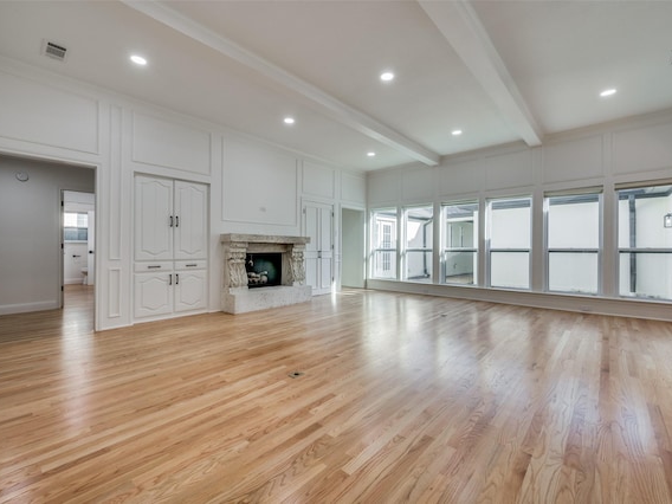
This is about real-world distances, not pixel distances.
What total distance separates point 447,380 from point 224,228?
4336 mm

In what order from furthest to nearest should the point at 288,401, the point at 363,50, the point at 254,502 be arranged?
the point at 363,50
the point at 288,401
the point at 254,502

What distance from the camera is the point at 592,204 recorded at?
5.80 metres

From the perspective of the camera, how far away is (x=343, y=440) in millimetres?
1794

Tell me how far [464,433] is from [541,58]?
3936 millimetres

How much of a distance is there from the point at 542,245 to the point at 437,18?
4.94m

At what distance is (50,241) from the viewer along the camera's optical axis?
17.5 ft

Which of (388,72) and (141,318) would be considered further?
(141,318)

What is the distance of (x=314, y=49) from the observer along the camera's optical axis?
332 centimetres

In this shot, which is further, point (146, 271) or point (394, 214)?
point (394, 214)

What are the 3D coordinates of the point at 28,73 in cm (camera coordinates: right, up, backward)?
(-354, 205, -352)

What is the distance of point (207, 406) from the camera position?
2.15 m

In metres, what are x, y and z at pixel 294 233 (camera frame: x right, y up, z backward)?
(-0.93, 0.40, -6.87)

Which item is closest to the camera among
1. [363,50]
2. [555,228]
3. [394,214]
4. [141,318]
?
[363,50]

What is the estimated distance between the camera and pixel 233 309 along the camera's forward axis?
5.17 m

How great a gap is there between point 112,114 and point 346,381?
4544 millimetres

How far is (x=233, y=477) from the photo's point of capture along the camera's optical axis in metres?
1.48

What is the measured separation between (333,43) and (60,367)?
4.04 meters

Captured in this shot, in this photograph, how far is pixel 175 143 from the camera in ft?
15.8

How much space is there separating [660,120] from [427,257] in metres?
4.47

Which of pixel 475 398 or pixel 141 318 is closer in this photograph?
pixel 475 398

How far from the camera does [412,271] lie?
8168mm

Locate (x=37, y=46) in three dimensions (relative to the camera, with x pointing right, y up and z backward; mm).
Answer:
(-3123, 2142, -3192)
